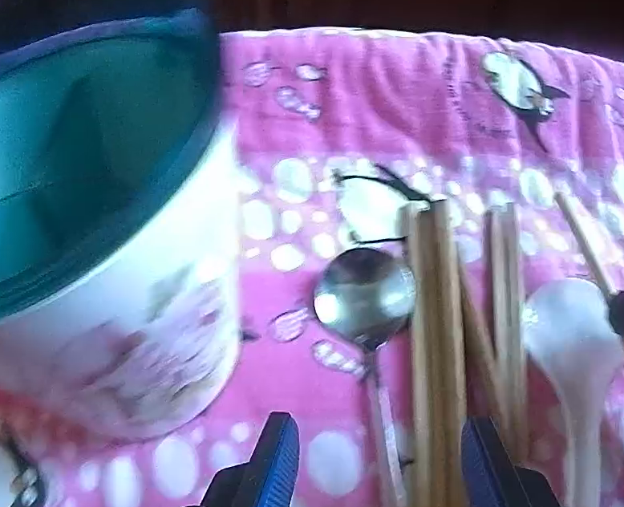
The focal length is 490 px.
What is the depth value of the surface at (443, 208) in m? 0.243 m
Guess how far the surface at (571, 180) is from the lens. In m, please. 0.252 m
If you measured from the camera, would the surface at (209, 278) or the surface at (514, 282) be closer? the surface at (209, 278)
For this image, is the surface at (59, 277) less than 0.06 m away from the camera? no
Check if the surface at (535, 506) is closer to camera than the surface at (119, 342). yes
What is the distance between the surface at (571, 180) and the surface at (119, 342), measured point to point in m? 0.247 m
How far apart, point to point, are the surface at (59, 277) and the surface at (535, 506) in m? 0.101 m
